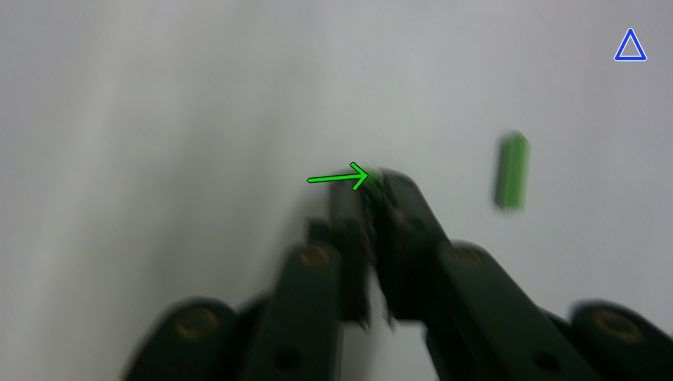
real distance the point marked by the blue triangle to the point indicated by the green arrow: 0.112 m
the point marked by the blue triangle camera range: 0.128 m
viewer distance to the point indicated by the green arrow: 0.120 m
